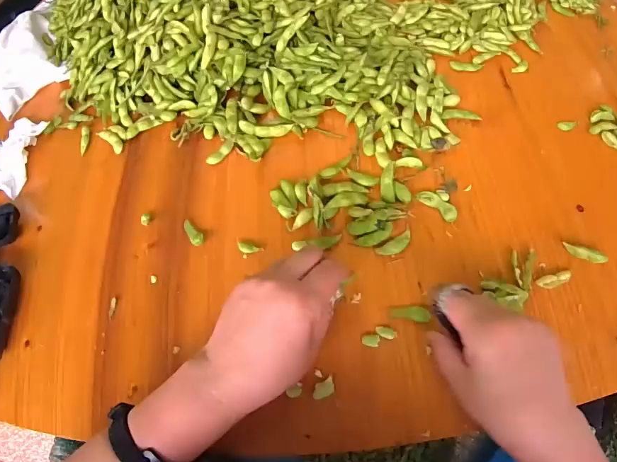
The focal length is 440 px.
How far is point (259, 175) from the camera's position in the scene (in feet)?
1.460

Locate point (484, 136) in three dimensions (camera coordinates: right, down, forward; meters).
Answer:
(0.188, -0.101, 0.433)

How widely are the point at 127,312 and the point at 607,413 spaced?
3.372ft

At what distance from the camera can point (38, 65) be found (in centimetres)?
54.7

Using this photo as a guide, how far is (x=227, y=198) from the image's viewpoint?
0.441 m

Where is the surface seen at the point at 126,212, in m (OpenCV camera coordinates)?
(-0.202, -0.016, 0.450)

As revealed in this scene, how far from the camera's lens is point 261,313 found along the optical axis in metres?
0.289

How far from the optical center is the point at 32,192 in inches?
19.14

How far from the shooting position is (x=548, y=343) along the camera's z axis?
0.245 meters

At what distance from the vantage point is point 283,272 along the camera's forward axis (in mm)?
307

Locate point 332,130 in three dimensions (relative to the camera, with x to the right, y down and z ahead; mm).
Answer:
(24, -108, 460)

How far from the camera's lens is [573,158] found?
0.405m

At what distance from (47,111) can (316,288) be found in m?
0.525

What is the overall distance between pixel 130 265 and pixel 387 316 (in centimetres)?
25.7

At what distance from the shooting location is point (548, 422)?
0.222 meters
